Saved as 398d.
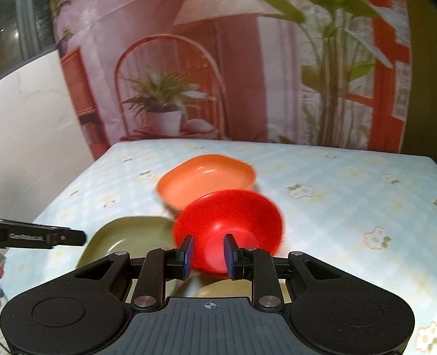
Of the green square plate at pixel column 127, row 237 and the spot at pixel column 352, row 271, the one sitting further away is the green square plate at pixel column 127, row 237.
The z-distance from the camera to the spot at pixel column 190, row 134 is 68.0 cm.
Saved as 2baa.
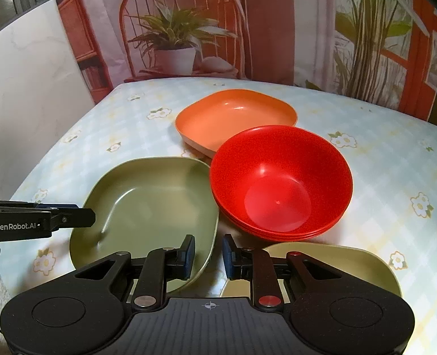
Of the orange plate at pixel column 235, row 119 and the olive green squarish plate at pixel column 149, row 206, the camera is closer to the olive green squarish plate.
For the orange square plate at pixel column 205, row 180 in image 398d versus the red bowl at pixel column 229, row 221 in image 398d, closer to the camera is the red bowl.
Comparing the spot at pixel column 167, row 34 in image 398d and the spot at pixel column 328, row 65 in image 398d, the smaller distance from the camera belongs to the spot at pixel column 328, row 65 in image 398d.
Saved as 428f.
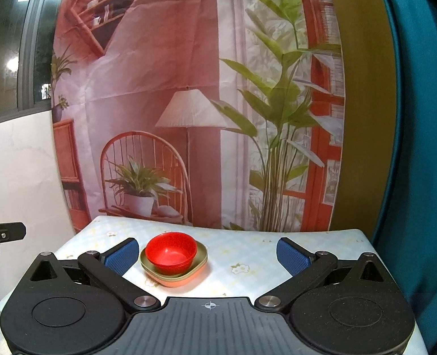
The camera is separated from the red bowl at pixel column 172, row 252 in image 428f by 50.4 cm.
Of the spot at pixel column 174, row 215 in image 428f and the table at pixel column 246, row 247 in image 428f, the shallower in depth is the table at pixel column 246, row 247 in image 428f.
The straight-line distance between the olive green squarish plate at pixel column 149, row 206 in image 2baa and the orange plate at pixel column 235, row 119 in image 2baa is 18.6 cm.
